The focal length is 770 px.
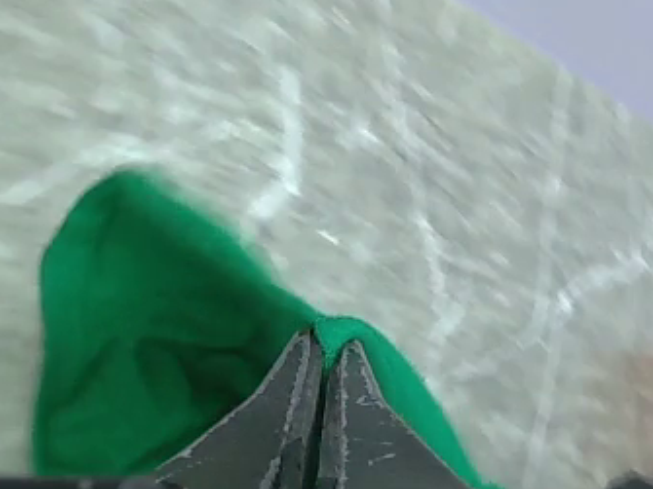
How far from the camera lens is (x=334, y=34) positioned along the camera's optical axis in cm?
57.7

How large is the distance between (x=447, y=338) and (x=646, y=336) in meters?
0.25

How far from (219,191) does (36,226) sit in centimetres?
11.2

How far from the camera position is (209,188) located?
459 mm

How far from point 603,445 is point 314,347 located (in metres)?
0.51

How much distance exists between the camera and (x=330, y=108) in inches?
21.48

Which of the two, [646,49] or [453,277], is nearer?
[453,277]

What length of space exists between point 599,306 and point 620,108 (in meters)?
0.27

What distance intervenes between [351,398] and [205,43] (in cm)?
42.9

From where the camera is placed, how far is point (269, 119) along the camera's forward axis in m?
0.51

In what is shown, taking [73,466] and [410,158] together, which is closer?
[73,466]

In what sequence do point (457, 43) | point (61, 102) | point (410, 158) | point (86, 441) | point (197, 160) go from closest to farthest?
point (86, 441) < point (61, 102) < point (197, 160) < point (410, 158) < point (457, 43)

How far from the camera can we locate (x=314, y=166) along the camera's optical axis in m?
0.52

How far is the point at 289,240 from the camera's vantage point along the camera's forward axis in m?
0.48

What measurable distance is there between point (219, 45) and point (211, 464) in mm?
453

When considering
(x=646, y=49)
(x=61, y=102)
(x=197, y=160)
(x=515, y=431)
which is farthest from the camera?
(x=646, y=49)

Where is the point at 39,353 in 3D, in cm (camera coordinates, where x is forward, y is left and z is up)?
(36.6, 13.5, -5.2)

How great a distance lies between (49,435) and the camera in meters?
0.34

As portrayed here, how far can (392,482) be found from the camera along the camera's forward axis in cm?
7.9

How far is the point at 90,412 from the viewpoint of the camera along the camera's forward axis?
1.074ft

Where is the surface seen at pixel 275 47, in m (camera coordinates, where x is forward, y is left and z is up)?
(0.536, 0.035, 0.137)

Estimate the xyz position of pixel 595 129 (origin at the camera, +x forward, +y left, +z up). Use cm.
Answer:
(75.1, -26.9, 11.5)

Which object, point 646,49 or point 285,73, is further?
point 646,49
